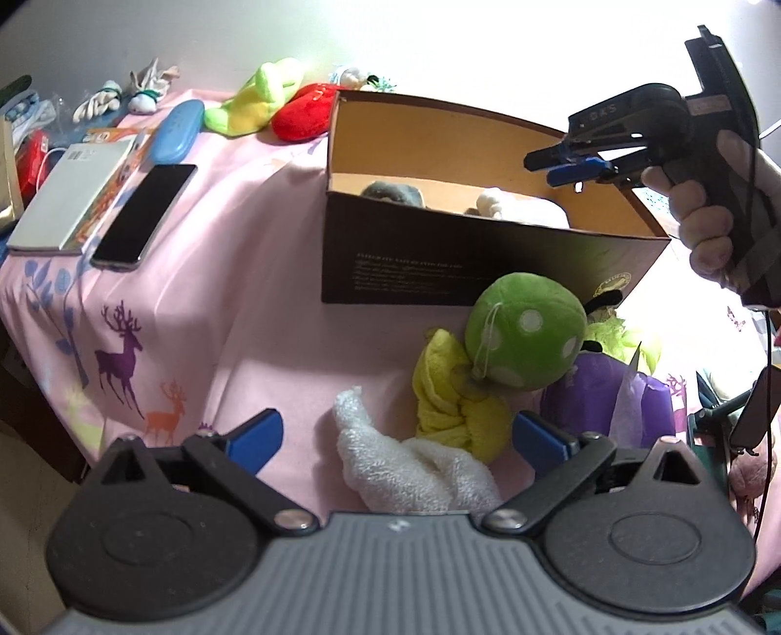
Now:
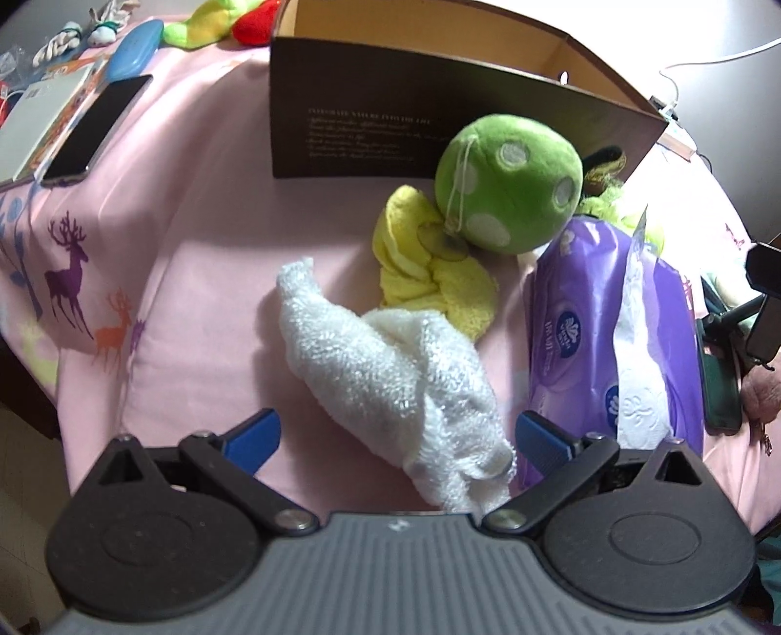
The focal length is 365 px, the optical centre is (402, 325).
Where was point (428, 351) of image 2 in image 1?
[458, 483]
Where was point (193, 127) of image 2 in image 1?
[242, 233]
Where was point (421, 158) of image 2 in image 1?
[454, 293]
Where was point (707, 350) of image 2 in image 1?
[697, 441]
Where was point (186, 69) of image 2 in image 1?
[229, 161]
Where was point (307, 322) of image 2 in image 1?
[363, 450]
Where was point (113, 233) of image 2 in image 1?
[170, 331]
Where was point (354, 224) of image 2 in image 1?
[394, 353]
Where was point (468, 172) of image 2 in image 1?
[493, 334]
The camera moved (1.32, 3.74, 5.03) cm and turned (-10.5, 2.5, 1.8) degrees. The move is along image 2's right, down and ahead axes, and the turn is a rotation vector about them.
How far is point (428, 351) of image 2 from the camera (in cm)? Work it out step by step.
Same point in image 1: (458, 483)
Lens distortion: too large to triangulate
Estimated depth ≈ 13.7 cm
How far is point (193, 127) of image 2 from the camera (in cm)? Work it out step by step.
Same point in image 1: (242, 233)
Lens distortion: too large to triangulate
Estimated depth ≈ 27.0 cm
